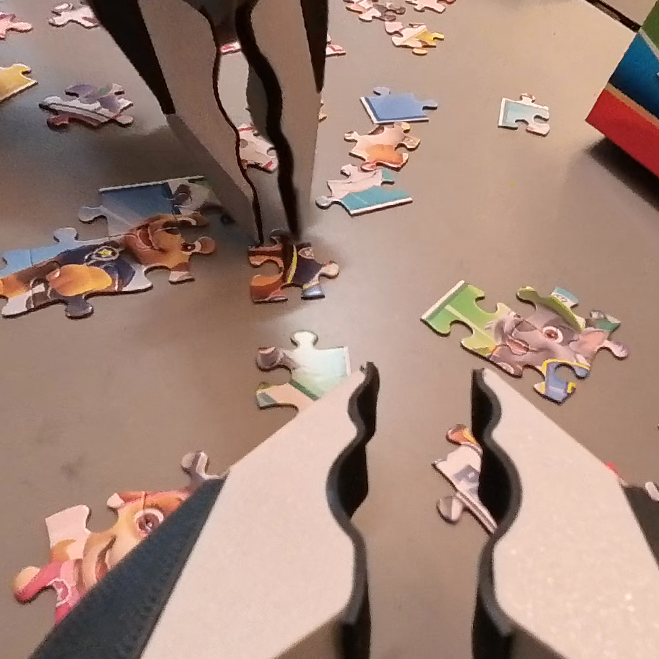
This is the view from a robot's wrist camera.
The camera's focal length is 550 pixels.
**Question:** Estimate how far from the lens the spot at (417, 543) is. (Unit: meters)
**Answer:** Maybe 0.187 meters.

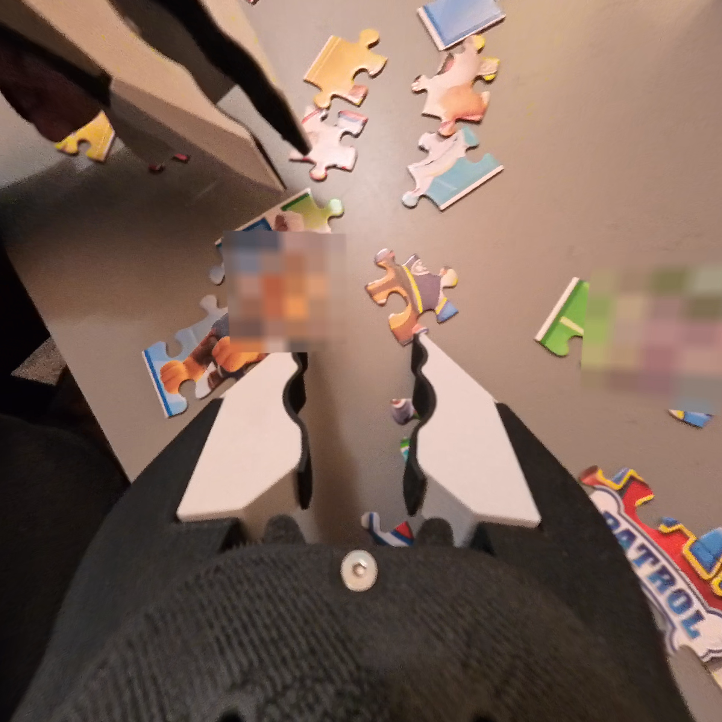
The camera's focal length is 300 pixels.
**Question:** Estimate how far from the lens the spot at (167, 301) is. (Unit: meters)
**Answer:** Maybe 0.179 meters.

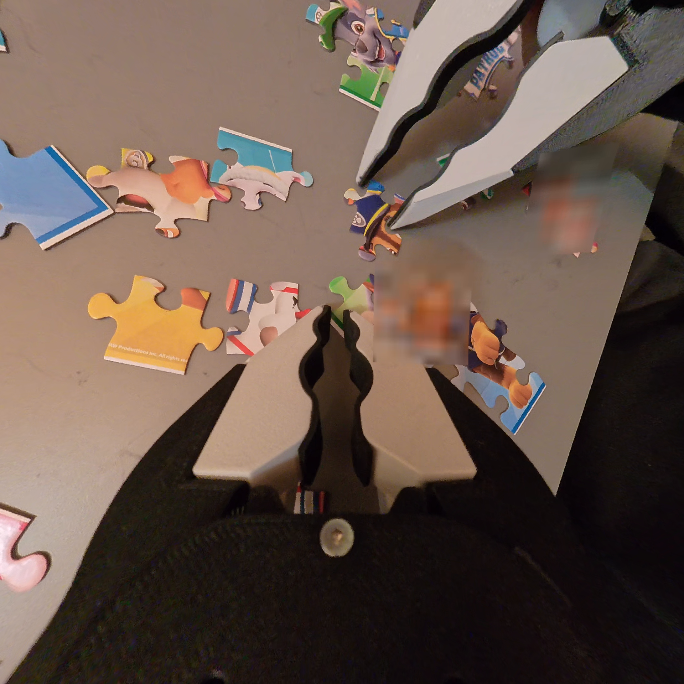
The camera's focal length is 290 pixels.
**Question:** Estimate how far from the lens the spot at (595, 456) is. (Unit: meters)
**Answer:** Maybe 0.213 meters.

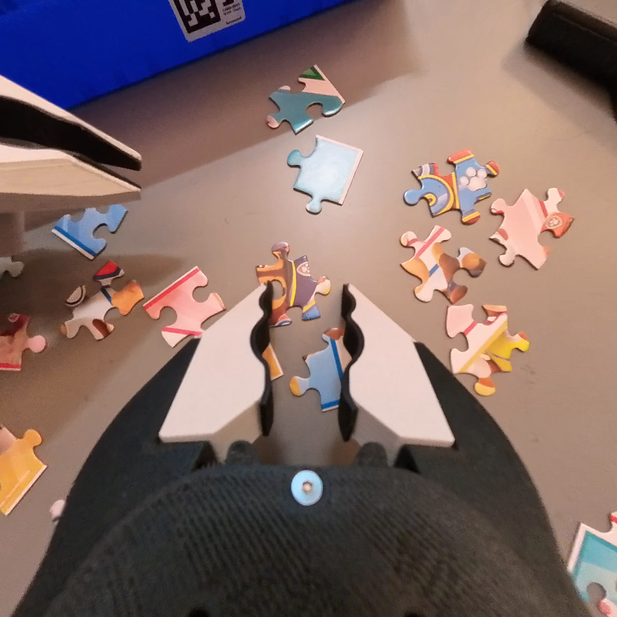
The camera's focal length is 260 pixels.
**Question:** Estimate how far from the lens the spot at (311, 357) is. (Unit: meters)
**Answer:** Maybe 0.152 meters.

